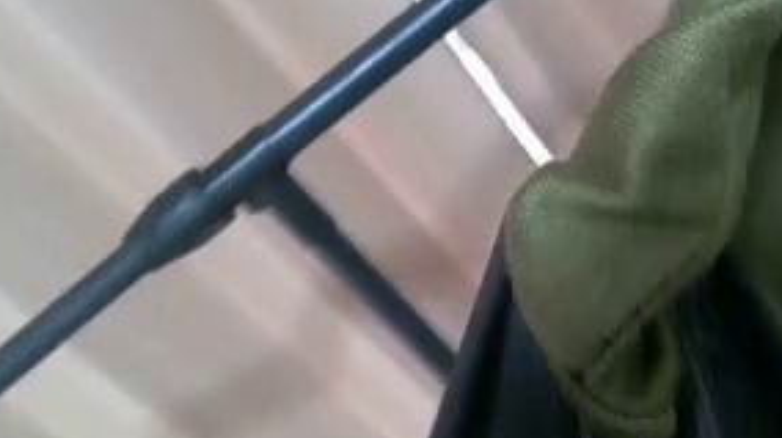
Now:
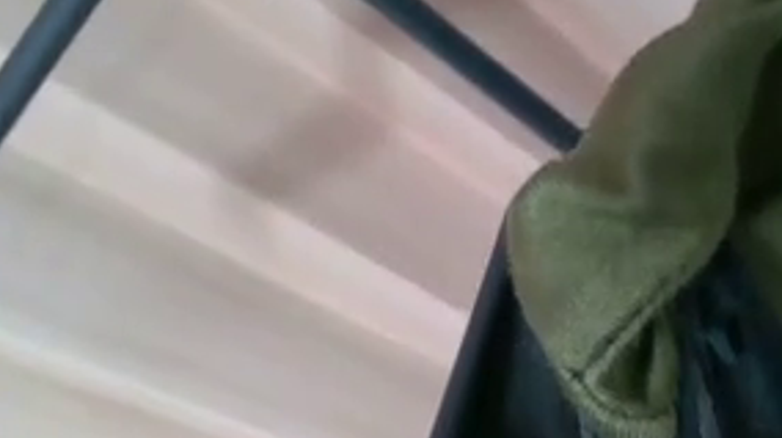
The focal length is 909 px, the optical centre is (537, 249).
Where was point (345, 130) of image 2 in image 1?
[289, 385]
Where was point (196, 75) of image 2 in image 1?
[161, 320]
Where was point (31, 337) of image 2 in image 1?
out of view
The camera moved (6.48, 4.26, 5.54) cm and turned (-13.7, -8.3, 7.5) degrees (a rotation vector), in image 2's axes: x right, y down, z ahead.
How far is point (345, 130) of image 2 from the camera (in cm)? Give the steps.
In image 1: (289, 385)
Lens distortion: small
Corrected for the turn = (289, 385) rotated by (13.7, 8.3, -7.5) degrees = (433, 188)
Disparity in x = 433 - 345 = 88 px
Pixels from centre = 433 - 537 = -104 px
Depth = (focal length · move right - pixels from centre · move ahead) / disparity = (909 · 6.48 - (-104) · 5.54) / 88 = (5890.32 - (-576.16)) / 88 = 6466.48 / 88 = 73.5 cm
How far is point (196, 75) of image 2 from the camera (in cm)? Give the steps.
In image 1: (161, 320)
Lens distortion: small
Corrected for the turn = (161, 320) rotated by (13.7, 8.3, -7.5) degrees = (304, 142)
Disparity in x = 304 - 196 = 108 px
Pixels from centre = 304 - 537 = -233 px
Depth = (focal length · move right - pixels from centre · move ahead) / disparity = (909 · 6.48 - (-233) · 5.54) / 108 = (5890.32 - (-1290.82)) / 108 = 7181.14 / 108 = 66.5 cm
